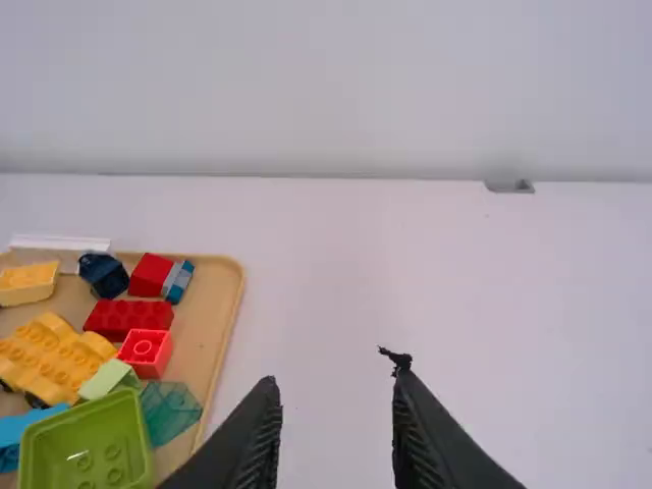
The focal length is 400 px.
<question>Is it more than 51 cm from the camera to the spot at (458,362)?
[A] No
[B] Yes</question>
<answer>[A]</answer>
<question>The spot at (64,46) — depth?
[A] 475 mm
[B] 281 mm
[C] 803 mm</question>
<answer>[A]</answer>
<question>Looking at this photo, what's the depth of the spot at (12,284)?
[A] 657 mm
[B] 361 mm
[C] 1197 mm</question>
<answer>[B]</answer>
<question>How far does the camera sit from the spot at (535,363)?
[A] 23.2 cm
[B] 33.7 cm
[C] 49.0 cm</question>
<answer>[B]</answer>
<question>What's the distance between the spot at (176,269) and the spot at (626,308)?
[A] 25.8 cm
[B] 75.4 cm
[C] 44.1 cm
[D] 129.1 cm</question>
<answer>[C]</answer>
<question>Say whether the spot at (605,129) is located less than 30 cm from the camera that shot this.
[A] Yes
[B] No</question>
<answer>[B]</answer>
